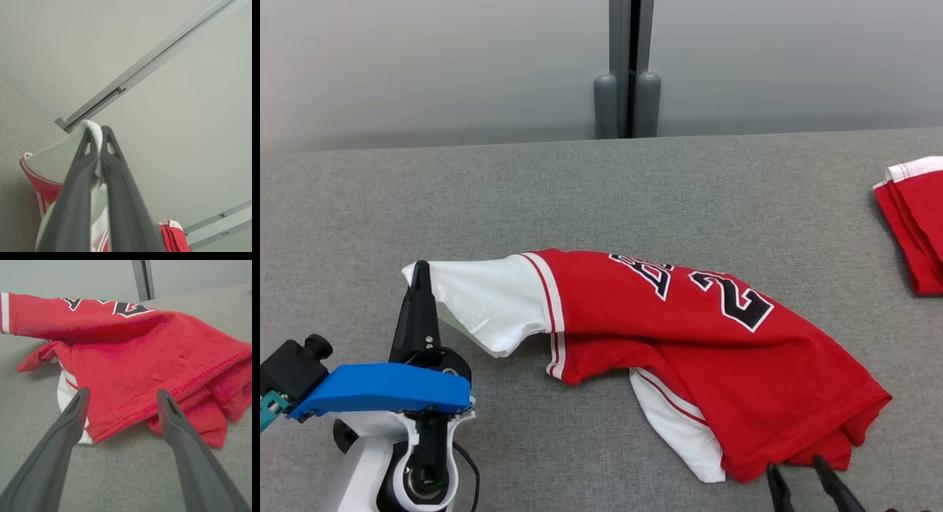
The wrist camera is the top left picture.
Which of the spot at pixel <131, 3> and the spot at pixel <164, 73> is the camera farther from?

I think the spot at pixel <164, 73>.

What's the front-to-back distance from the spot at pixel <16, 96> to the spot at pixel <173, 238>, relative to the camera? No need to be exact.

The spot at pixel <173, 238> sits 160 mm further back.

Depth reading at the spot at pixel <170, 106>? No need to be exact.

Close to 769 mm.

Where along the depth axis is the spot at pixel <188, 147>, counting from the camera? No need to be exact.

Its depth is about 895 mm.

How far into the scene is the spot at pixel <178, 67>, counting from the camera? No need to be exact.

Somewhere near 686 mm.

